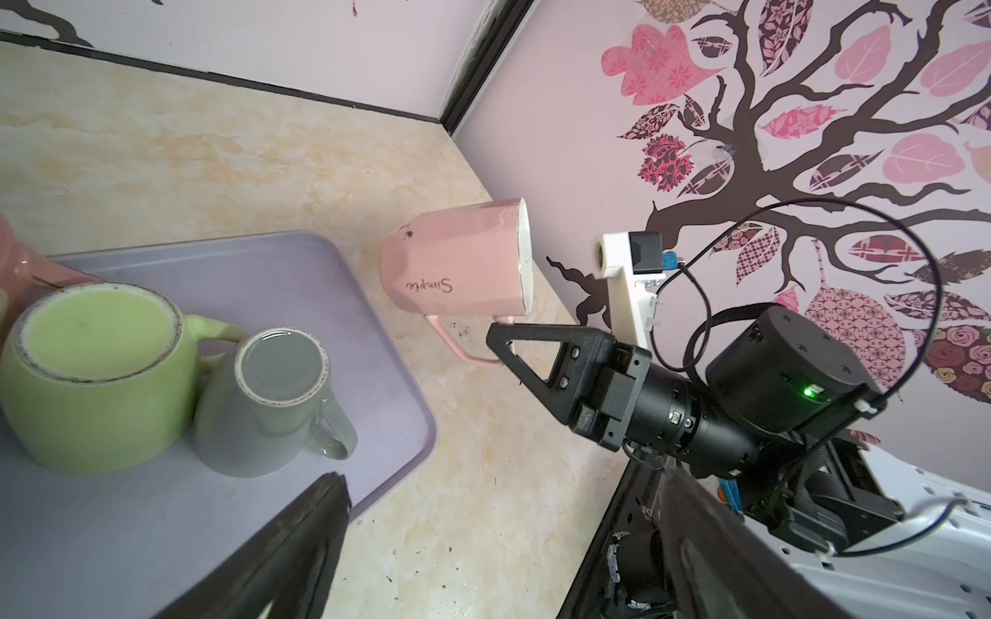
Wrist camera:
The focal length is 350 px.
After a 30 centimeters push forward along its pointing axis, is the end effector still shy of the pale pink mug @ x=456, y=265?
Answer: no
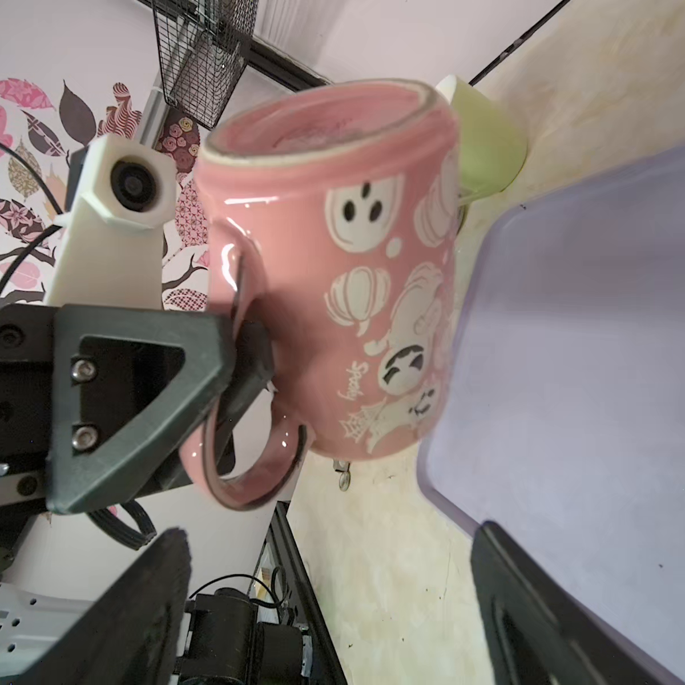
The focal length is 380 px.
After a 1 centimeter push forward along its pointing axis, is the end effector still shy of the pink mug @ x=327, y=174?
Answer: yes
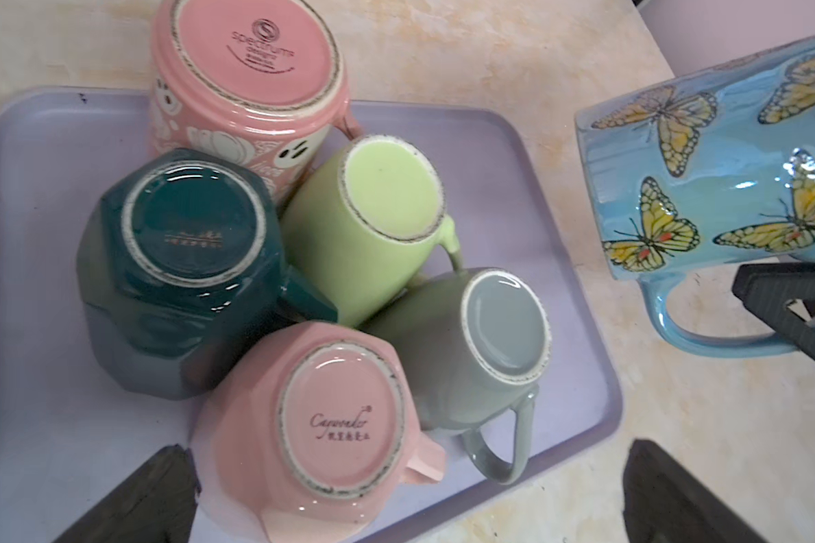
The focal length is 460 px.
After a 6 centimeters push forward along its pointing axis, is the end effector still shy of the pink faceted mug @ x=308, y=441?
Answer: no
